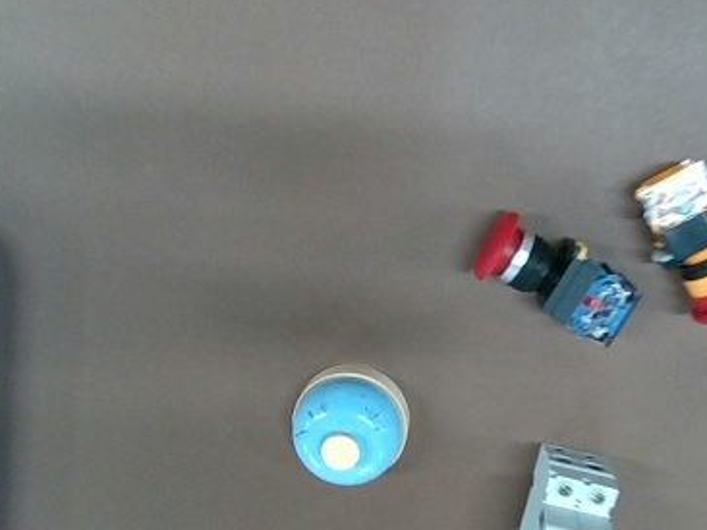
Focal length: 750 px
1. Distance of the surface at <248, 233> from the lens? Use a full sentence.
Seen from the camera, the surface at <248, 233> lies at a depth of 0.410 metres.
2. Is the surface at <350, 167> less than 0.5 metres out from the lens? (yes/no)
yes
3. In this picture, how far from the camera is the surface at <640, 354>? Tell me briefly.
The surface at <640, 354> is at a depth of 0.389 metres.
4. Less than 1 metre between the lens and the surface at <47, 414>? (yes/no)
yes
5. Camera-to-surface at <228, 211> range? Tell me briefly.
The depth at the surface at <228, 211> is 0.409 metres.
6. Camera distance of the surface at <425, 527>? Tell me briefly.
The depth of the surface at <425, 527> is 0.430 metres.
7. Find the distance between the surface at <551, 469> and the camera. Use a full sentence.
Looking through the camera, the surface at <551, 469> is about 0.375 metres away.
